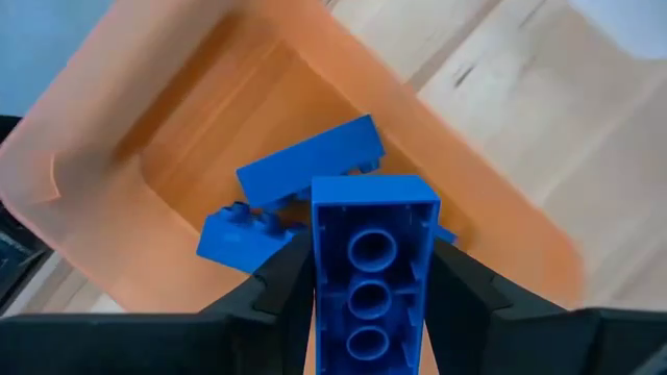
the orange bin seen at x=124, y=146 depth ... 17.4 cm
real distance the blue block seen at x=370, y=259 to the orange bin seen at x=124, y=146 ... 15.1 cm
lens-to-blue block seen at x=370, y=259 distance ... 9.1 cm
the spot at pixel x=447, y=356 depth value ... 7.9 cm
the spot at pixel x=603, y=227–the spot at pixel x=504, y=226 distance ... 5.2 cm
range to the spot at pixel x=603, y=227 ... 17.6 cm
